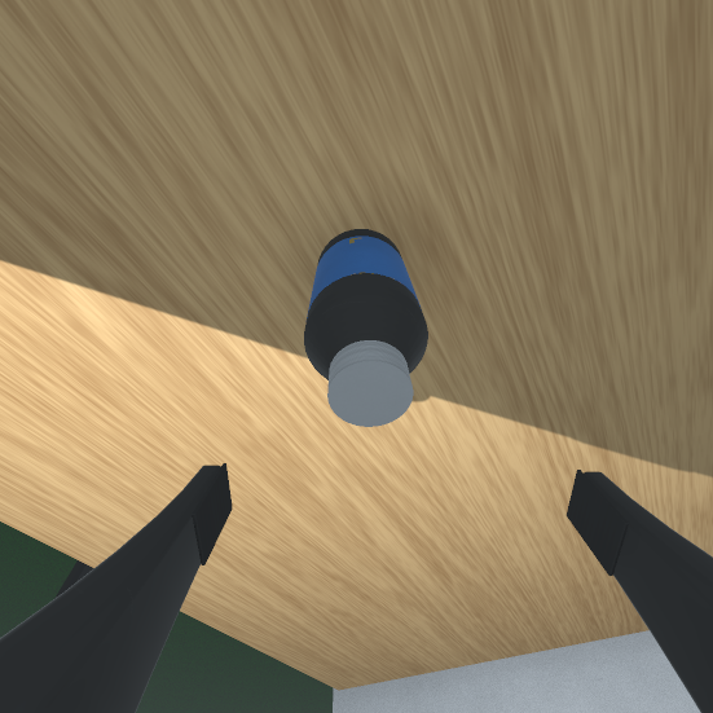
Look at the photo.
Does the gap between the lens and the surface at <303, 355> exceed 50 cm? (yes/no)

No

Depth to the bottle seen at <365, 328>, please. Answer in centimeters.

13.1

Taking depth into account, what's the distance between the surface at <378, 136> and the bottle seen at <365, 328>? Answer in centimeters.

11.3

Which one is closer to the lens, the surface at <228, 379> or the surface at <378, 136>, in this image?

surface at <378, 136>

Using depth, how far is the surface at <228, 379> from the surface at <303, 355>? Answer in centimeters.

6.1

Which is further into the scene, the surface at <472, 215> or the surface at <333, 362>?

surface at <472, 215>

